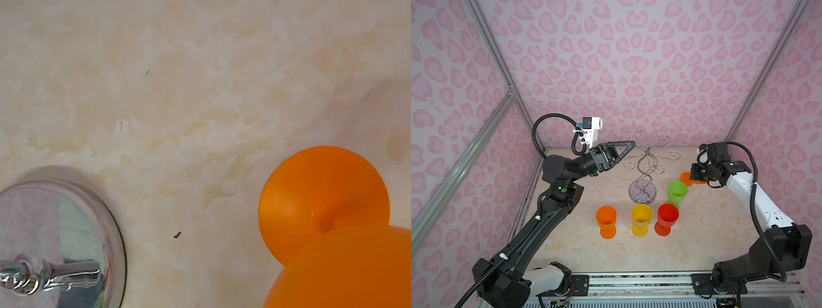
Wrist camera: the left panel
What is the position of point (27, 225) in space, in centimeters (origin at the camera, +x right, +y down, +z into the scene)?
(-14.3, 5.6, 32.8)

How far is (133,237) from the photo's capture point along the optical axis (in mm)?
319

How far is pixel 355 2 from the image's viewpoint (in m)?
0.310

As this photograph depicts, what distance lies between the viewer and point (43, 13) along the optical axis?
1.303 ft

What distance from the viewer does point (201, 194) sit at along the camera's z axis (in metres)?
0.311

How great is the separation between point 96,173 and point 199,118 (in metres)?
0.098

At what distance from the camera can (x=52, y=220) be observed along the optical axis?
32.3cm

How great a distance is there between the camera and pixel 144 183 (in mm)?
327

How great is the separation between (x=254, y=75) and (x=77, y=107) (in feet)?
0.526

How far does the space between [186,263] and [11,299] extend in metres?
0.142

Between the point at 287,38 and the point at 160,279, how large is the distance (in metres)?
0.207

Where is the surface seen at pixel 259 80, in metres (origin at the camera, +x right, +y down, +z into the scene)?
(0.046, -0.054, 0.319)

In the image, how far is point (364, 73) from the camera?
0.295m

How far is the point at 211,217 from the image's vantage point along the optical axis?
304 millimetres

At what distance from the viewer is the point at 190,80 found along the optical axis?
337 millimetres

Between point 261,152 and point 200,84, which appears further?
point 200,84

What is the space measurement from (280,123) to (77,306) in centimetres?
20.5

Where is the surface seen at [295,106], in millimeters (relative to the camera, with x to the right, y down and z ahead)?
(72, -34, 305)

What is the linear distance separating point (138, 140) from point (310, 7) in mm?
174

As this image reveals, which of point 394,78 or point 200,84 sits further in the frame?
point 200,84
